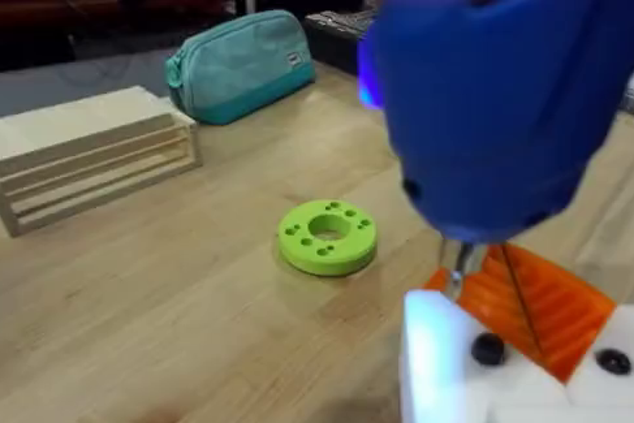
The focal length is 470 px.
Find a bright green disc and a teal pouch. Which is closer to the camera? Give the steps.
Bright green disc: pixel (328, 228), depth: about 44.2 cm
Teal pouch: pixel (238, 65), depth: about 59.0 cm
Comparison: 44.2 < 59.0
Closer to the camera: bright green disc
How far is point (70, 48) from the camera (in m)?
1.388
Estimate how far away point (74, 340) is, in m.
0.329
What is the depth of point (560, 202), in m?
0.089
